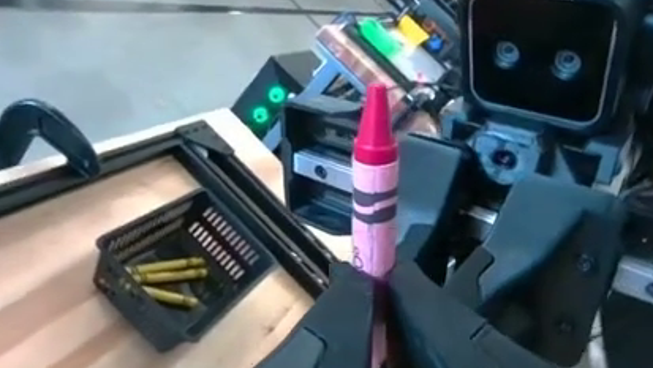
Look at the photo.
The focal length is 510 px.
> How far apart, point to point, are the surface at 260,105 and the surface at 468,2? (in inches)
83.3
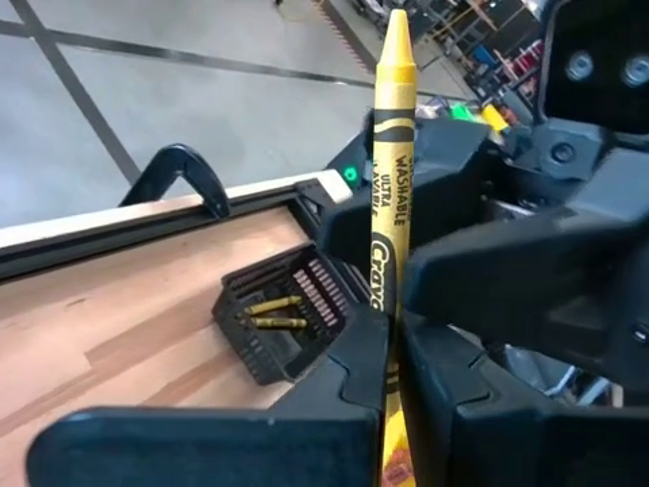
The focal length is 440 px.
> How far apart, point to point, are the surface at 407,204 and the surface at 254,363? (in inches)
13.5
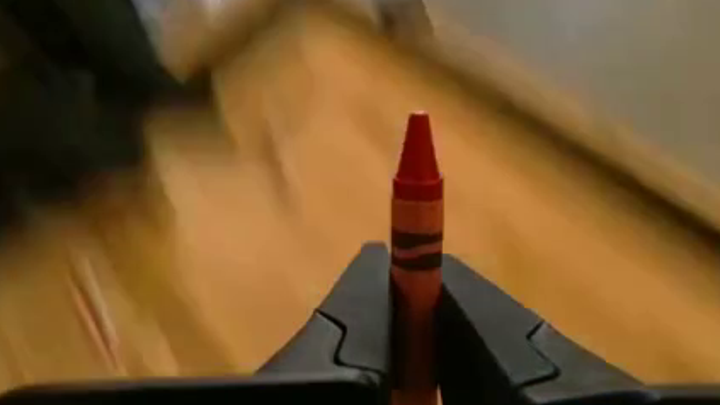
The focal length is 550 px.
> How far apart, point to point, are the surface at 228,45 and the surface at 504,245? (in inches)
16.8
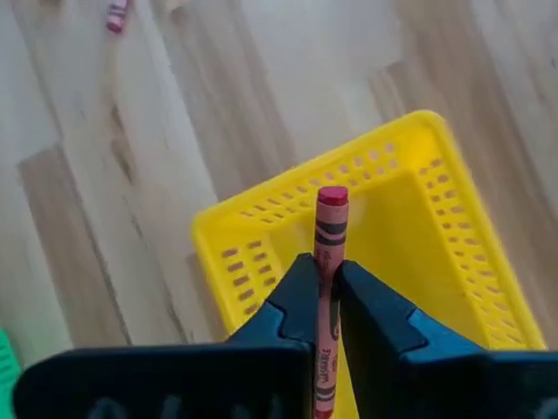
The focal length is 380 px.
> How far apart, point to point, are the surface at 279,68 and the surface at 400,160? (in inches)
3.5
